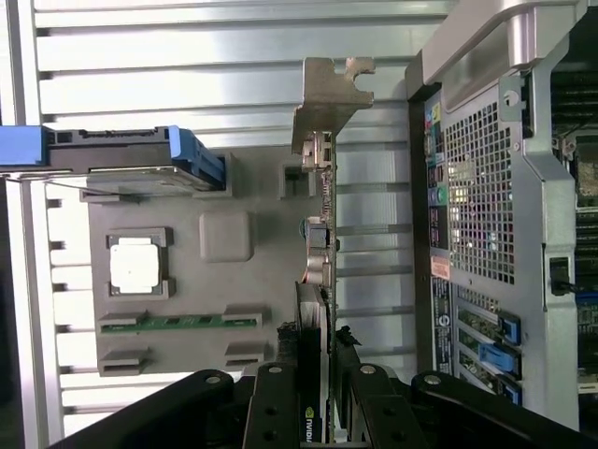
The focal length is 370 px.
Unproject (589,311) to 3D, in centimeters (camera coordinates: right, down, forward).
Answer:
(27.4, 7.7, 34.2)

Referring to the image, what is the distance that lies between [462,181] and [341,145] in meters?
0.123

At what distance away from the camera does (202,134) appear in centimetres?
34.9

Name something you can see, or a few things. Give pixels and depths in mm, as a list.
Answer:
- silver bracket [328,93]: 120 mm

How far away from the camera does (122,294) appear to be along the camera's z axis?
1.082ft

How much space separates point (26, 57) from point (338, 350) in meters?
0.399

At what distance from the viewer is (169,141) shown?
193 millimetres

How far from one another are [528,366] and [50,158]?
28.3cm

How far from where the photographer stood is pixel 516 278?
0.210 meters

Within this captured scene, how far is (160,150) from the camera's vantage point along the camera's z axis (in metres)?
0.193

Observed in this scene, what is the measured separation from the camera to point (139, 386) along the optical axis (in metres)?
0.352

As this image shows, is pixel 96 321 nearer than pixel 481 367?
No

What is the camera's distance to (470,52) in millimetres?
254

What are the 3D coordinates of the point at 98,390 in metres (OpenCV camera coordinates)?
(-0.193, 0.157, 0.353)

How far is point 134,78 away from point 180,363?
10.76 inches

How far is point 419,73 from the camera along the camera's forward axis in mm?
308

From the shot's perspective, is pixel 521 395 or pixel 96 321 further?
pixel 96 321

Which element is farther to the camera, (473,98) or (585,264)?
(585,264)
